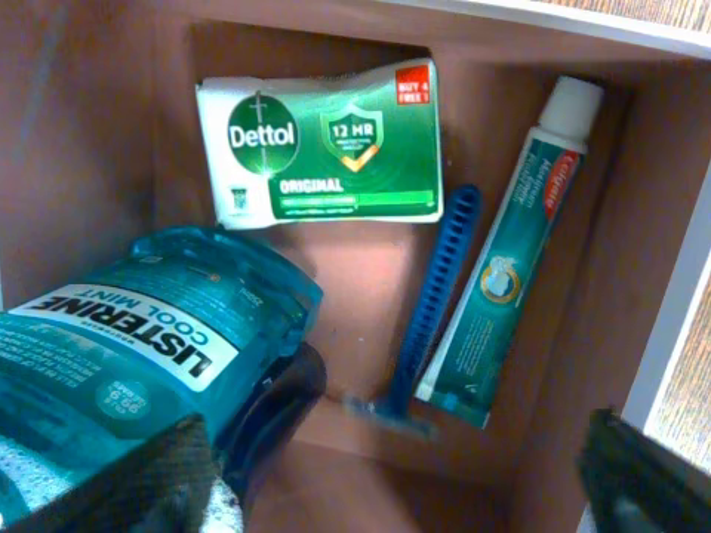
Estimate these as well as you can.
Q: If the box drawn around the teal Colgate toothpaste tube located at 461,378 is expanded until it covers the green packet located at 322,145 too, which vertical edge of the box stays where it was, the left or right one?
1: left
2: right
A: 2
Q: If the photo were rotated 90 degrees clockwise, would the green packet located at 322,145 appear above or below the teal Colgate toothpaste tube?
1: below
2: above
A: 2
